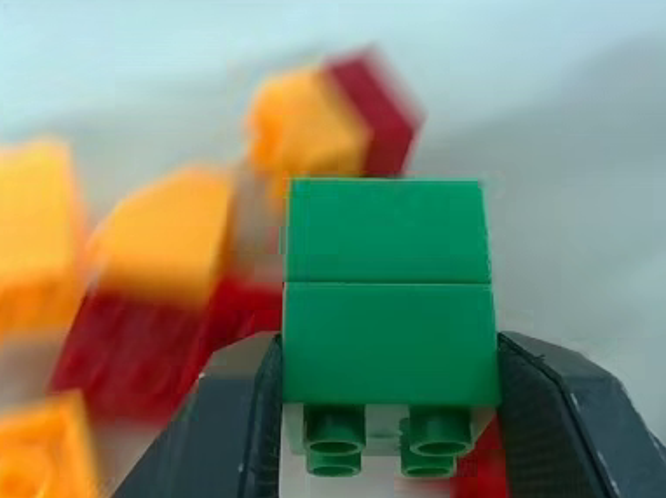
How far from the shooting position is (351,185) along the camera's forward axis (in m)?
0.108

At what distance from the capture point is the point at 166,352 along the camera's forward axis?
15.5cm

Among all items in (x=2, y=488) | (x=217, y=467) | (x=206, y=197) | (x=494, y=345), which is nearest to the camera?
(x=217, y=467)

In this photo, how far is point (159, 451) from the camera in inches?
2.63

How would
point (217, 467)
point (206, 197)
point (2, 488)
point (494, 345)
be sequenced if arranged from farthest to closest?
point (206, 197)
point (2, 488)
point (494, 345)
point (217, 467)

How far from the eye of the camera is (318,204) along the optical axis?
0.348ft

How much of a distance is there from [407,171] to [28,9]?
150 mm

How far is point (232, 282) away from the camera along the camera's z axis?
0.161 meters

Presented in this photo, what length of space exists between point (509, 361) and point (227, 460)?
42mm

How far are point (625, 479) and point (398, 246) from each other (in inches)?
1.95

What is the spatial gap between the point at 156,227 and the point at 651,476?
127 mm

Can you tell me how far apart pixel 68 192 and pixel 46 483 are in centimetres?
7.2

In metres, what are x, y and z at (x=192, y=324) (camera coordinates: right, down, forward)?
(-0.032, 0.018, 0.158)

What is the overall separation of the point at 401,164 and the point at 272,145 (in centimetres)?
3.7

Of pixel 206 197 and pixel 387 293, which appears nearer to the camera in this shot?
pixel 387 293

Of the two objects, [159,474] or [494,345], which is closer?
[159,474]

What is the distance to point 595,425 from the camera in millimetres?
67

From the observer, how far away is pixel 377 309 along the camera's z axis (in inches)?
3.82

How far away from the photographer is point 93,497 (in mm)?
131

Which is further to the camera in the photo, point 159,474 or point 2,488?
point 2,488

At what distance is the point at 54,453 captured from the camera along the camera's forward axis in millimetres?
137

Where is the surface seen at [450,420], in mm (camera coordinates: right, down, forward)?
(16, 24, 93)

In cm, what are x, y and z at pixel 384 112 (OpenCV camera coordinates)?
(1.4, -3.7, 19.2)
